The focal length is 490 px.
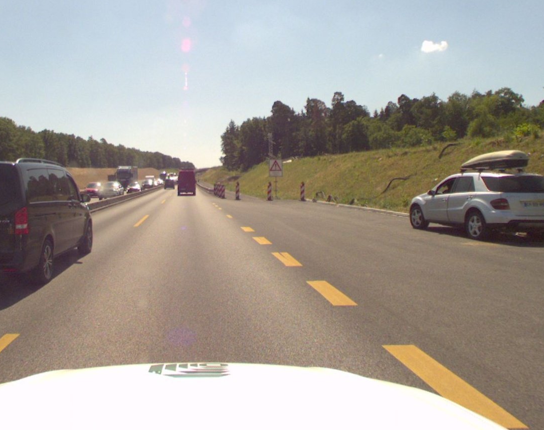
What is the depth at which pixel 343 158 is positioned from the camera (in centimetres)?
4725

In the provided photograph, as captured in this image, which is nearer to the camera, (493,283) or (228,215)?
(493,283)

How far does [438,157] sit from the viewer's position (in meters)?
30.1

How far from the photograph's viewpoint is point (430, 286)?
7.60 m

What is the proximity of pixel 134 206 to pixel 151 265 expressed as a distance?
844 inches

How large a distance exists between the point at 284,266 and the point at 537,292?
11.9 feet

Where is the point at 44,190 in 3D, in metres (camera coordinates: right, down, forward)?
(-3.47, -0.35, 6.88)

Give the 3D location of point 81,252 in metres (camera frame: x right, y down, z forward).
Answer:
(-3.83, 0.74, 9.24)

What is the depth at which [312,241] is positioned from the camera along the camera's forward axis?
12745 millimetres

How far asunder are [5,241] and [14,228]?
0.63ft

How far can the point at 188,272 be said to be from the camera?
27.2 feet

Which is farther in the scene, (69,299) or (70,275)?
(70,275)

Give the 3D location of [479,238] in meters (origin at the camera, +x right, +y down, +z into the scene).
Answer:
(5.05, 0.52, 13.62)

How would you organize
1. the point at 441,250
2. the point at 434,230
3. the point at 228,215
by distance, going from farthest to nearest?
the point at 228,215 → the point at 434,230 → the point at 441,250

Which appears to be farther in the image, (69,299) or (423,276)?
(423,276)

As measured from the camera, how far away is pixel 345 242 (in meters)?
12.6

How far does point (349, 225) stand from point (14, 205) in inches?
509

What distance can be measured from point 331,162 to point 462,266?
41.5 meters

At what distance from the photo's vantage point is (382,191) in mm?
30847

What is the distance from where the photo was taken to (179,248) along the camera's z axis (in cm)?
1115

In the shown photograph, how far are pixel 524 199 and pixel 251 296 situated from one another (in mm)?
9143

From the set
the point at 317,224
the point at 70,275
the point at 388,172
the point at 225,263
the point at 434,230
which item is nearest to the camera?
the point at 70,275

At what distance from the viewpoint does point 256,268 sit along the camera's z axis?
865 cm
